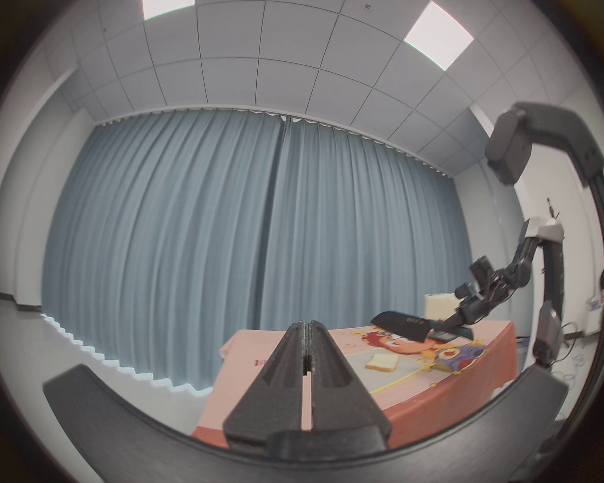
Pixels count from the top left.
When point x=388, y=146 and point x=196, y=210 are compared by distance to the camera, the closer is point x=196, y=210.
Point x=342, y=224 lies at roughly 142 cm from the camera.
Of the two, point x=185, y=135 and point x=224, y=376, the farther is point x=185, y=135.
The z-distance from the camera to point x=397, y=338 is 55 cm.
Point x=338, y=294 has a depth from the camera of 128 cm.
